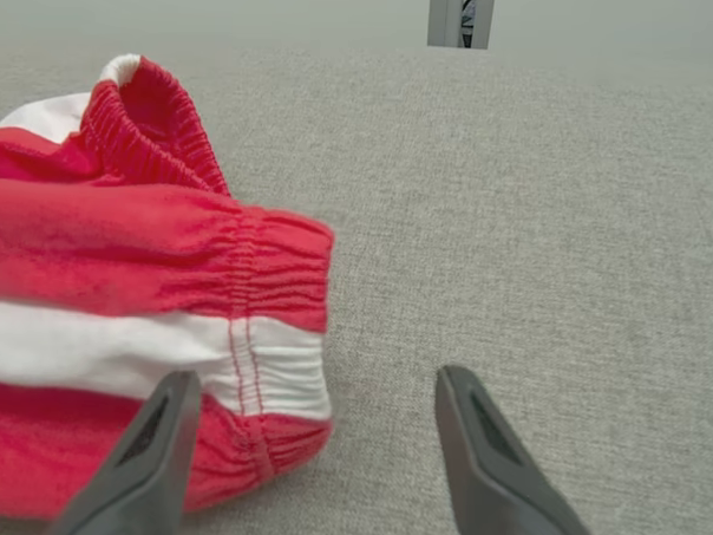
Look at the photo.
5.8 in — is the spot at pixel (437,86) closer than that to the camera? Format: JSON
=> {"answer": false}
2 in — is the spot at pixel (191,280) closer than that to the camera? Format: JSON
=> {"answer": false}
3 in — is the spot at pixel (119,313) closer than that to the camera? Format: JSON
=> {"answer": false}
